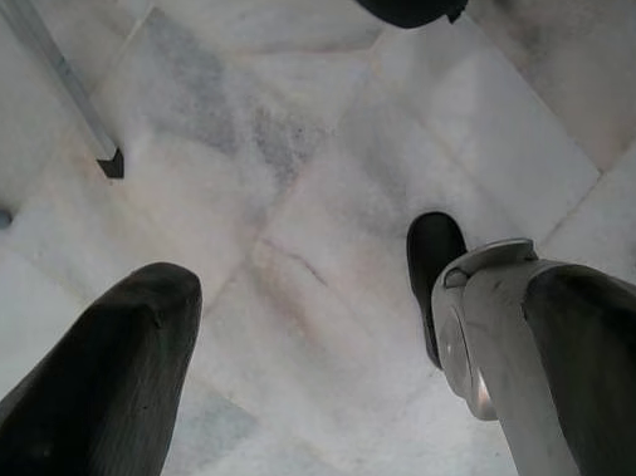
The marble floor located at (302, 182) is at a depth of 619 millimeters.
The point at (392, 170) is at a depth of 608 millimeters.
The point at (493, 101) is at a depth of 591 millimeters.
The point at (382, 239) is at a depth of 615 millimeters.
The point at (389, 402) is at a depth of 627 millimeters.
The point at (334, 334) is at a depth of 629 millimeters.
